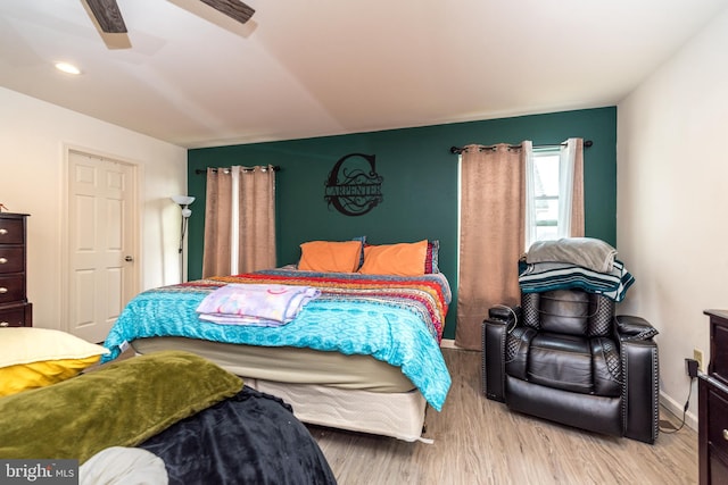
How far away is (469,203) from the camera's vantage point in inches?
135

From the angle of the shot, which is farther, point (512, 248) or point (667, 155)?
point (512, 248)

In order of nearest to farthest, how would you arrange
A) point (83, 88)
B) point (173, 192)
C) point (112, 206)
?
point (83, 88) < point (112, 206) < point (173, 192)

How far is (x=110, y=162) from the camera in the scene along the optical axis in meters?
3.74

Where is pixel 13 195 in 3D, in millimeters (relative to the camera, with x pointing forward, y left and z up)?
(2820, 3057, 406)

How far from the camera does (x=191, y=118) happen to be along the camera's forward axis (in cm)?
341

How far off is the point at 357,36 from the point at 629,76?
2155 millimetres

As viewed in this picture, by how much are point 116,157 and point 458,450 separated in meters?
4.38

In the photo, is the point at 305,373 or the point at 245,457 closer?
the point at 245,457

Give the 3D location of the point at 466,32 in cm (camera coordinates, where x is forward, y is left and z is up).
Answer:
(196, -62, 128)

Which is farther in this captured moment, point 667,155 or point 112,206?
point 112,206

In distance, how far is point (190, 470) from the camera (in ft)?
2.00

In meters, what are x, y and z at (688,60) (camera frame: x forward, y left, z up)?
(2.05, -2.06, 1.15)

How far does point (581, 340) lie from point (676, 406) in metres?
0.72

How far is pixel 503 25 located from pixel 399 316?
179 cm

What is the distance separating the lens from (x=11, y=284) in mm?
2477

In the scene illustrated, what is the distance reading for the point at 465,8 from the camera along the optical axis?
1760mm

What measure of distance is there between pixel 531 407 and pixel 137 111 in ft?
13.9

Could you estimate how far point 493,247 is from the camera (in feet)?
11.0

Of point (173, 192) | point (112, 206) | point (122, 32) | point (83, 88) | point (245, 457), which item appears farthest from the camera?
point (173, 192)

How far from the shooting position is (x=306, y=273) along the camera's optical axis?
125 inches

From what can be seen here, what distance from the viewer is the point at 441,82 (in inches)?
102

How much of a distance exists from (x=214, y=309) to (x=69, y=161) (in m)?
2.85
